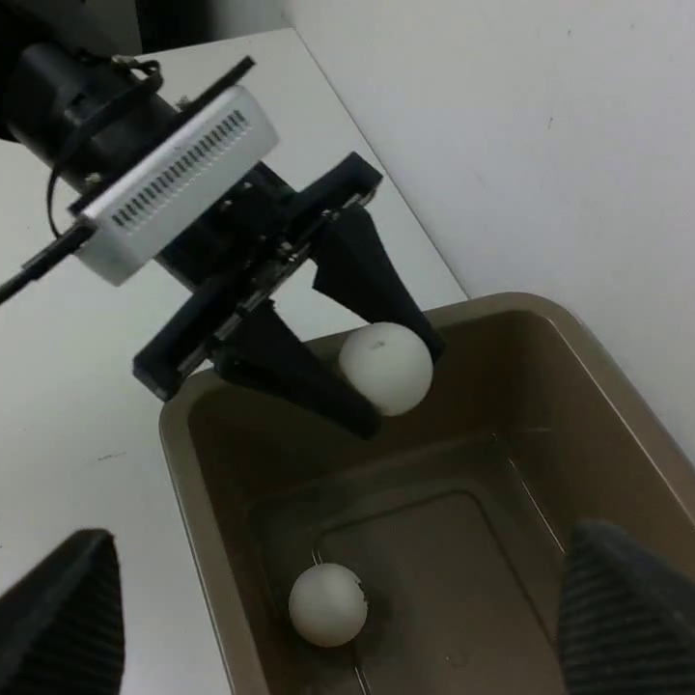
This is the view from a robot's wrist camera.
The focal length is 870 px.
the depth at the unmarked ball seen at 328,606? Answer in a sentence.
The distance between the lens and the unmarked ball seen at 328,606 is 43.7cm.

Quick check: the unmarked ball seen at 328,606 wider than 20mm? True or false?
true

